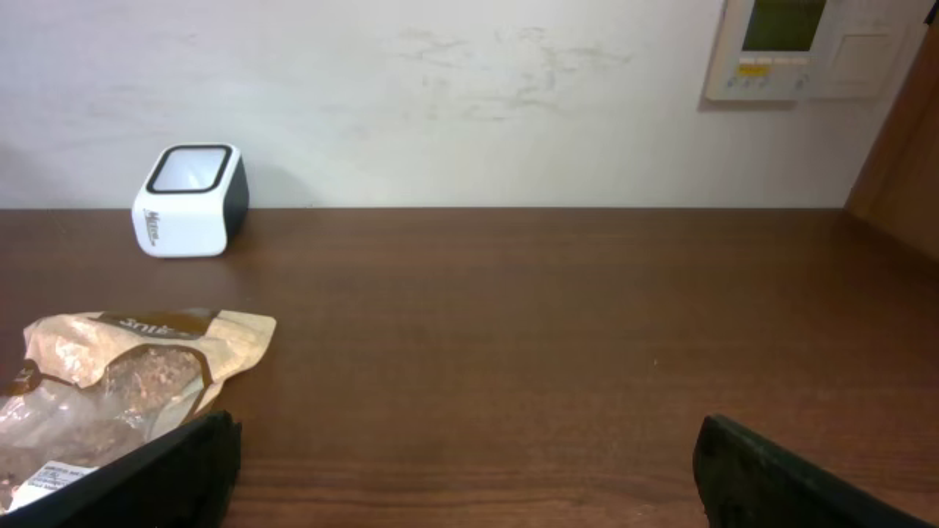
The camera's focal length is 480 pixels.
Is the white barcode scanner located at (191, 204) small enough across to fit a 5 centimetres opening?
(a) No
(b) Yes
(a) No
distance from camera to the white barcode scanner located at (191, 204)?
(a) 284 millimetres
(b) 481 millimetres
(b) 481 millimetres
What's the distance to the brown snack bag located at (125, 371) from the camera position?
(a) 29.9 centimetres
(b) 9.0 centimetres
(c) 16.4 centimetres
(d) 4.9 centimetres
(a) 29.9 centimetres
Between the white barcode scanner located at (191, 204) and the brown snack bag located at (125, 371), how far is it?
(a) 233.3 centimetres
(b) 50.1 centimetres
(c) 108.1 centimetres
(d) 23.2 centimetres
(d) 23.2 centimetres
